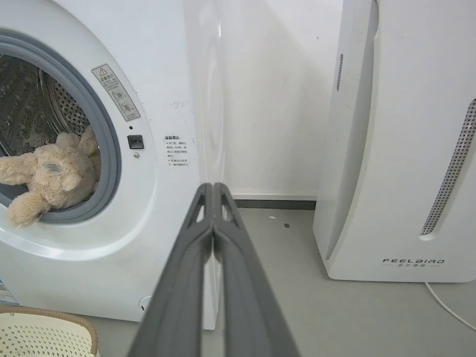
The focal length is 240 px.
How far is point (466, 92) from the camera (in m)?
0.392
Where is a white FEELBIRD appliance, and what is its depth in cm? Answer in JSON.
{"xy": [421, 192], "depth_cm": 48.6}
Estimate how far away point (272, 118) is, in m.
0.827
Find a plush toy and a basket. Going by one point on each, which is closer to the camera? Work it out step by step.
Plush toy: at (56, 170), depth ≈ 45.9 cm
Basket: at (16, 331), depth ≈ 51.0 cm
Comparison: 45.9 < 51.0
Closer: plush toy
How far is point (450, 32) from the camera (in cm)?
36.2
